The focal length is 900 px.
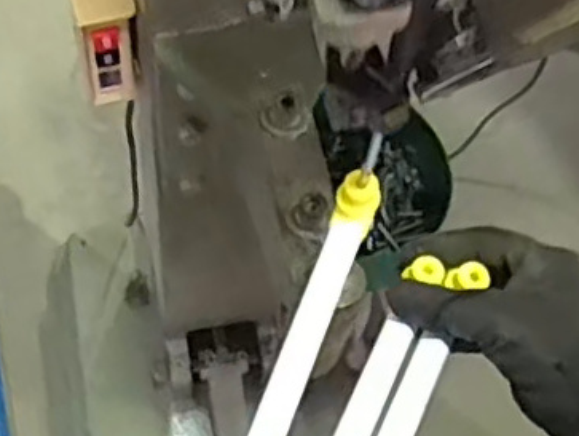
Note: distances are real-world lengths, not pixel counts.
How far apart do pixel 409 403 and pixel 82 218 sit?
1.25m

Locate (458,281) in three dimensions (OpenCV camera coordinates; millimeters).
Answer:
(84, 33, 465)

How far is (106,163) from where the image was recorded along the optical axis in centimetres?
171.3

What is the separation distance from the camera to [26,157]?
66.19 inches

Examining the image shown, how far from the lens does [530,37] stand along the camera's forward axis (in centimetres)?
32.1

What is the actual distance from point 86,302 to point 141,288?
0.308 ft

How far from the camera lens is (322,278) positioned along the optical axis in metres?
0.44

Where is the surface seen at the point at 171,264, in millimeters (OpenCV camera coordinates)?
(-148, 58, 1110)

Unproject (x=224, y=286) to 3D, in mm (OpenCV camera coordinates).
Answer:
(-84, 88, 1127)

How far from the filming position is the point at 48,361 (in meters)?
1.43

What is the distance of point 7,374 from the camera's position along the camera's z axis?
1.41 m

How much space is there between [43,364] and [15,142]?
486mm

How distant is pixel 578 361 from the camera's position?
1.349ft

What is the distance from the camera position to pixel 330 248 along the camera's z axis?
44.9 cm

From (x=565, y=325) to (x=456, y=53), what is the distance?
142 mm

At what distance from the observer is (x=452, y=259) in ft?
1.58
